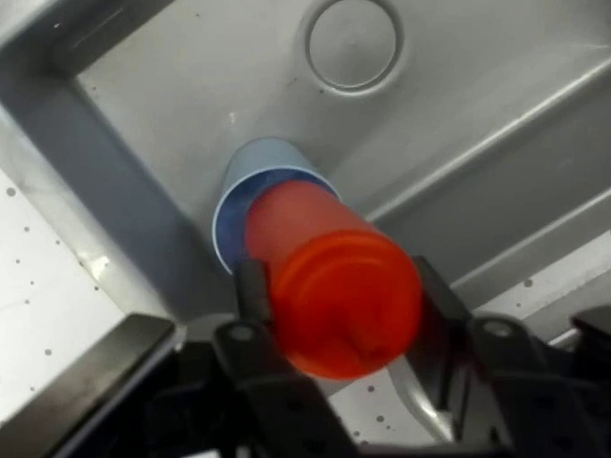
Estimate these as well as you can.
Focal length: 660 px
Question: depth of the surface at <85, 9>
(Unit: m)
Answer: 0.235 metres from the camera.

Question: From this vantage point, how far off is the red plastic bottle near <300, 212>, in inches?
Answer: It's 6.7 inches away.

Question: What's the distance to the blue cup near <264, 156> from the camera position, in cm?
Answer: That's 24.7 centimetres.

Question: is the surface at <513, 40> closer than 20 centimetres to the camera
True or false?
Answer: False

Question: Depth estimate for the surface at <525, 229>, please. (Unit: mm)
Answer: Somewhere near 245 millimetres.

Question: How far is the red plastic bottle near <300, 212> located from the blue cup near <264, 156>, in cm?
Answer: Estimated: 8.1 centimetres.

